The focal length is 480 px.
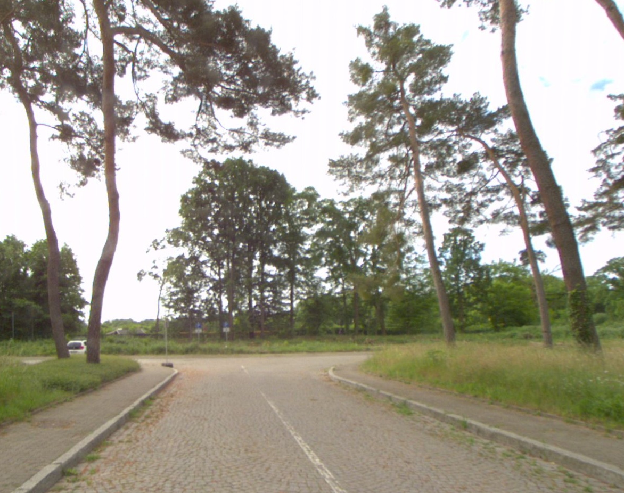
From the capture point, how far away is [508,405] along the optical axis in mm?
9986

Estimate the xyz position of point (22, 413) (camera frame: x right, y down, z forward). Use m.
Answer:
(-5.25, 2.95, 7.63)

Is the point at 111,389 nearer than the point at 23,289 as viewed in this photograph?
Yes

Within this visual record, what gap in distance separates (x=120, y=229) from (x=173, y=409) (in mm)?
9372

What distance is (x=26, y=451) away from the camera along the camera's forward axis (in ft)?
19.0

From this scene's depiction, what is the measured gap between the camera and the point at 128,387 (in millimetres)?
14165

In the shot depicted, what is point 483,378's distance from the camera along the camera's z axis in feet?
38.4

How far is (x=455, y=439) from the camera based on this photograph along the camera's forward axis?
8437 millimetres

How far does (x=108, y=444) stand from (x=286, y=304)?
221 ft

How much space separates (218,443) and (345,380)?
34.1ft

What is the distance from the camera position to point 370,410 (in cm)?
1126

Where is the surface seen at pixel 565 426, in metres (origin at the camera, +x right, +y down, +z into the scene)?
(3.96, 2.92, 8.35)

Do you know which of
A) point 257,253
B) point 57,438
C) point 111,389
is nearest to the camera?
point 57,438

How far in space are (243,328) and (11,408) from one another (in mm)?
62311

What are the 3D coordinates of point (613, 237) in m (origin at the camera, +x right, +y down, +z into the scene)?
(23.49, -0.12, 45.76)

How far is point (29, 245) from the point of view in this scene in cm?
6864

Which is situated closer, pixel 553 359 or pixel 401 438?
pixel 401 438

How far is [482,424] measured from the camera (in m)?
8.89

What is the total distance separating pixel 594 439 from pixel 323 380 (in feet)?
38.0

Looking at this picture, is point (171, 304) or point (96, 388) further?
point (171, 304)

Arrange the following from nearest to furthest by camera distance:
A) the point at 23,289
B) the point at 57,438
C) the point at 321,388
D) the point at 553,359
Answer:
the point at 57,438 → the point at 553,359 → the point at 321,388 → the point at 23,289

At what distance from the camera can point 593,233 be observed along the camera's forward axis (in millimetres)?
43781

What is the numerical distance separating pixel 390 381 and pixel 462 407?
16.9ft
